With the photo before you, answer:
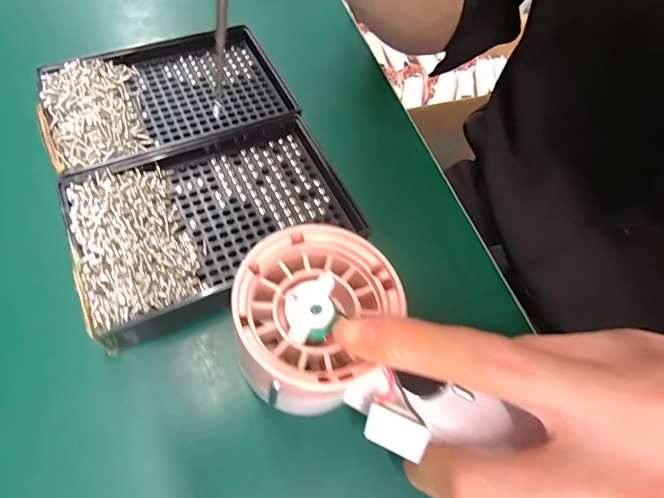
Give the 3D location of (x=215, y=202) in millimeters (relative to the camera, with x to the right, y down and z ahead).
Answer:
(-62, -25, 214)

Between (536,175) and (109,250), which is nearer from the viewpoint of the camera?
(109,250)

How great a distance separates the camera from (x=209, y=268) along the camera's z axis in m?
0.195

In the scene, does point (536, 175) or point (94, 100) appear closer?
point (94, 100)

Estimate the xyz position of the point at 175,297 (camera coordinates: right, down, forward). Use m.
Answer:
(-0.071, 0.022, 0.181)

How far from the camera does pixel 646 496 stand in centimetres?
11.5

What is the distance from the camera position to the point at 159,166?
216 millimetres

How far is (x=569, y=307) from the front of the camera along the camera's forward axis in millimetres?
271

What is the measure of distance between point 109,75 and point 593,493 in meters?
0.294

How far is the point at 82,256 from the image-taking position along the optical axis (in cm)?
17.8

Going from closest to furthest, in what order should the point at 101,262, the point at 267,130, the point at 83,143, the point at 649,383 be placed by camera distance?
1. the point at 649,383
2. the point at 101,262
3. the point at 83,143
4. the point at 267,130

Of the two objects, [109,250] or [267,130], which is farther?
[267,130]

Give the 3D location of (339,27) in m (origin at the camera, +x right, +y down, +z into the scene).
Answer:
(0.004, -0.149, 0.280)

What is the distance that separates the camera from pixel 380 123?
1.041 ft

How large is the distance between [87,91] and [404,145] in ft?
0.710

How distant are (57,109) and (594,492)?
0.910ft

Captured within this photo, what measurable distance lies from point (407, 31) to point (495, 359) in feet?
0.768

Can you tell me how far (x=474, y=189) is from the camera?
0.383 meters

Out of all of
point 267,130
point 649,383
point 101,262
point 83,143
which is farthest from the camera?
point 267,130

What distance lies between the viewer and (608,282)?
0.264 metres

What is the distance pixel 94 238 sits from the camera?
179 mm

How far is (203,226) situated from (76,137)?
0.275 ft

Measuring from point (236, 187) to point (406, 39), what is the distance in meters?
0.165
